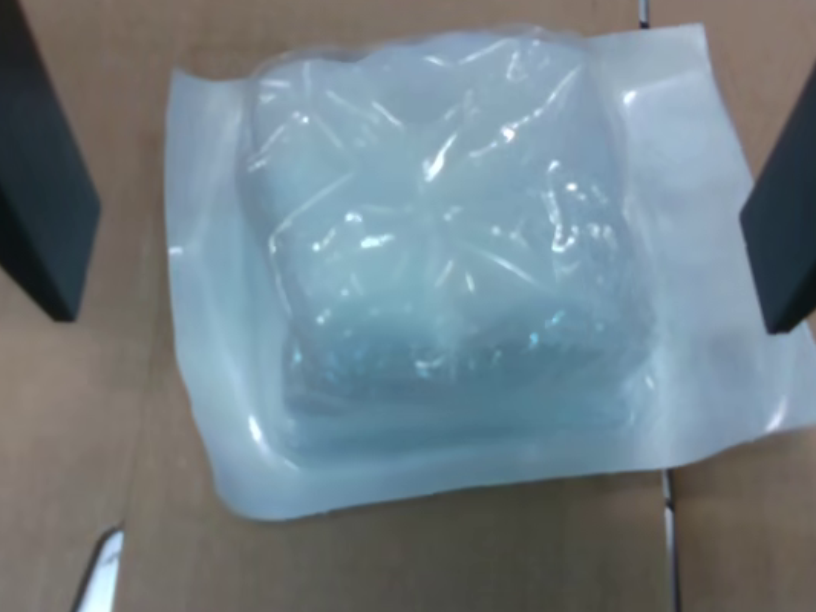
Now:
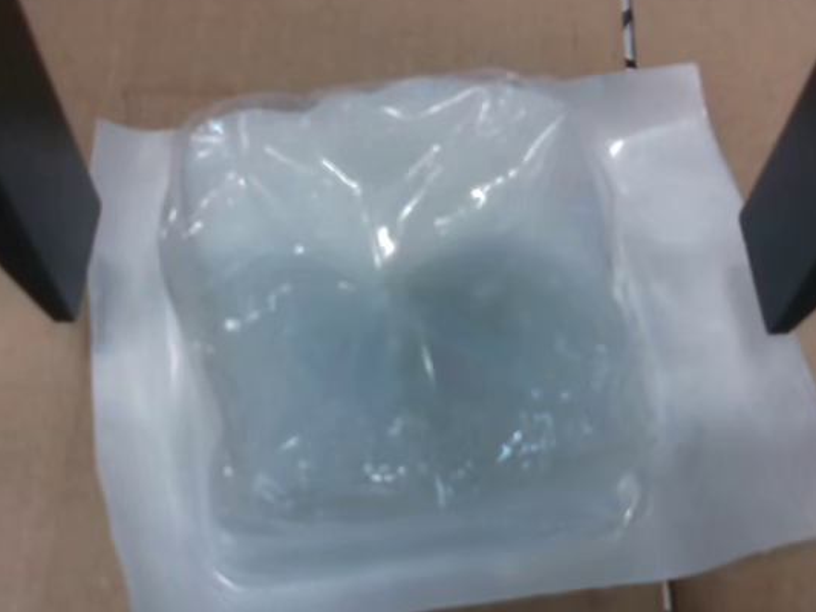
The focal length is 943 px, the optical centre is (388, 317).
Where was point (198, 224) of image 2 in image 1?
[262, 159]
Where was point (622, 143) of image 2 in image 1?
[634, 93]
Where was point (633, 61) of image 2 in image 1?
[646, 23]
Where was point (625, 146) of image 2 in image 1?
[637, 96]
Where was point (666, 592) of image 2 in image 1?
[665, 483]
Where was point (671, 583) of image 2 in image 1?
[669, 473]
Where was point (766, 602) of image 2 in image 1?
[753, 491]
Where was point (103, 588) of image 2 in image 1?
[182, 469]
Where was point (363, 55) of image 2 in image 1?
[404, 17]
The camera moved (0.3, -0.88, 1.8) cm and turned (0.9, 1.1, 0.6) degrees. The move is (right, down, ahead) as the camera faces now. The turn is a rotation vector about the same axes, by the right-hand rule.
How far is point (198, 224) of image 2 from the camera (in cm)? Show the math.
Same point in image 1: (262, 159)
Lens distortion: small
Without the rotation = (262, 159) rotated by (-0.9, -1.1, -0.6) degrees = (242, 175)
Shift in y = 175 − 224 = -49 px
Pixels from centre = 175 − 317 = -142 px
Depth = (focal length × move down − pixels from centre × move ahead) ÷ shift = (943 × (-0.88) − (-142) × 1.8) ÷ (-49) = (-829.84 − (-255.6)) ÷ (-49) = -574.24 ÷ (-49) = 11.7 cm
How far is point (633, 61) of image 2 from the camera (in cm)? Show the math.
Same point in image 1: (646, 23)
Lens distortion: small
Without the rotation = (646, 23) rotated by (-0.9, -1.1, -0.6) degrees = (622, 38)
Shift in y = 38 − 61 = -23 px
Pixels from centre = 38 − 317 = -279 px
Depth = (focal length × move down − pixels from centre × move ahead) ÷ shift = (943 × (-0.88) − (-279) × 1.8) ÷ (-23) = (-829.84 − (-502.2)) ÷ (-23) = -327.64 ÷ (-23) = 14.2 cm
